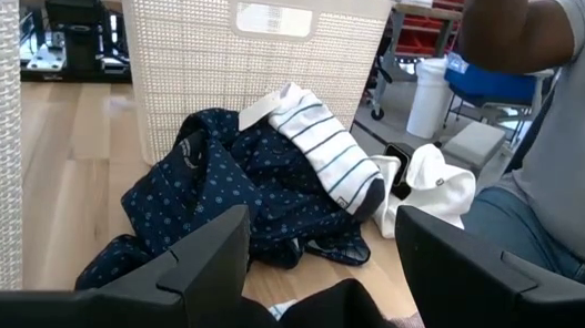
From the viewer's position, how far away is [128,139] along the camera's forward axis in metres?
0.49

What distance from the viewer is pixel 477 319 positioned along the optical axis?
0.222 feet

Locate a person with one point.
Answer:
[572, 125]

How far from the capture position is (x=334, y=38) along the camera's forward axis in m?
0.45

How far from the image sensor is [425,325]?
0.292ft

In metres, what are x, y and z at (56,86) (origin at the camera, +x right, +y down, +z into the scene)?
(-0.396, -0.129, 0.594)

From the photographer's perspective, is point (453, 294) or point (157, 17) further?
point (157, 17)

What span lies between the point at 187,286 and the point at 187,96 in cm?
38.6

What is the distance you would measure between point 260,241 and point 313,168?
9.4 centimetres

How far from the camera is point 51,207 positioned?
348 millimetres

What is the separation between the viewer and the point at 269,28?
0.41 meters

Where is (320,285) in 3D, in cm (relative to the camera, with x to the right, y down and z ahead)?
(2.5, 11.1, 33.0)

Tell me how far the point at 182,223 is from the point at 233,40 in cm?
21.9

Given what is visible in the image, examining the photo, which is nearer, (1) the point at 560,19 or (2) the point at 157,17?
(2) the point at 157,17

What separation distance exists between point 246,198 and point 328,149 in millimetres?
116

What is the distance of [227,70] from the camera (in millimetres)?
421

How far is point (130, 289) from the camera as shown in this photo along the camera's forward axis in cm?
6.0

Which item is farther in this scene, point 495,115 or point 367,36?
point 495,115
